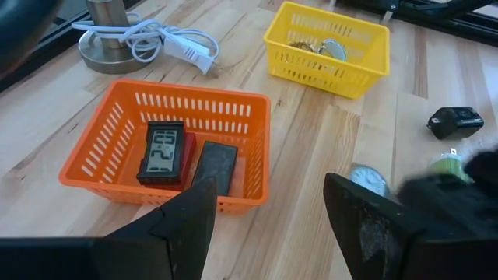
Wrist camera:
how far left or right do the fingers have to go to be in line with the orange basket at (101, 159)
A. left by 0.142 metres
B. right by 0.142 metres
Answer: A.
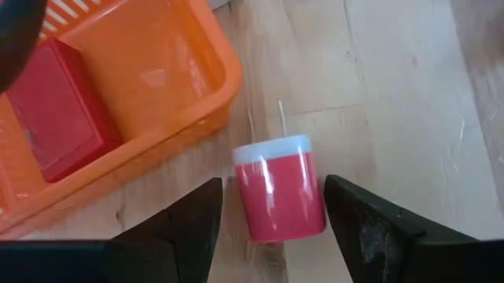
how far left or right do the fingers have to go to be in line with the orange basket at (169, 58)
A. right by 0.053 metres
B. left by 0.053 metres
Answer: B.
